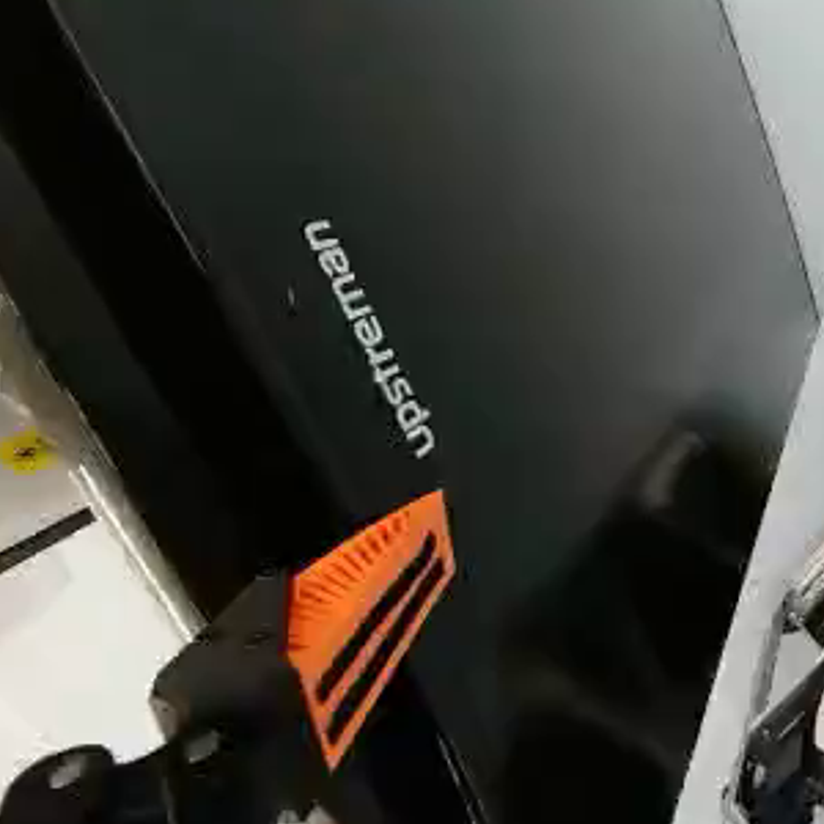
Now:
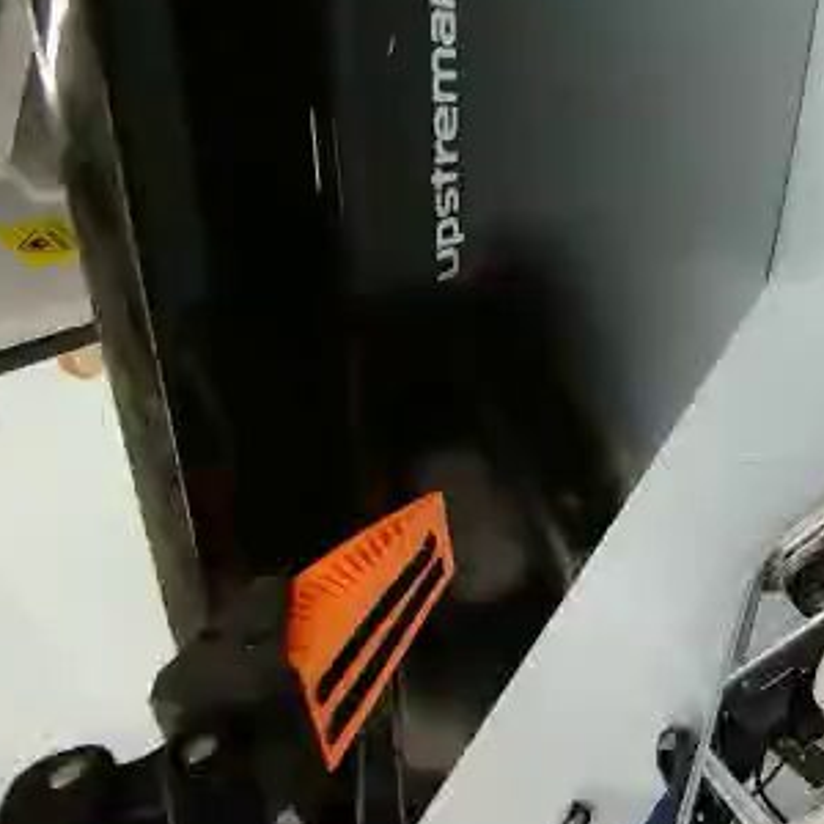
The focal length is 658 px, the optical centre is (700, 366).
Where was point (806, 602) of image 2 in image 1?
out of view
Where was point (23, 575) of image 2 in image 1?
[115, 714]
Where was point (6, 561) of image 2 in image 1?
[98, 703]
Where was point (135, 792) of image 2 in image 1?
on the gripper
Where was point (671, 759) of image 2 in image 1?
hidden
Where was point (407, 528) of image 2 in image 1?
on the gripper
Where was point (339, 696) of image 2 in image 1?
on the gripper
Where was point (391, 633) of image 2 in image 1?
on the gripper
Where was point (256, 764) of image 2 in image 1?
on the gripper
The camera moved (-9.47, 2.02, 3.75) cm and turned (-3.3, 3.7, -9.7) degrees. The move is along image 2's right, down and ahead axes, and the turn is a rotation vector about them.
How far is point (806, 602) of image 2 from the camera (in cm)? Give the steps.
Same point in image 1: out of view, so can't triangulate
Estimated depth ~ 91.1 cm
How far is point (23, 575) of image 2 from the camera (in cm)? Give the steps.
Same point in image 1: (115, 714)
Lens distortion: too large to triangulate
Estimated depth ~ 177.3 cm
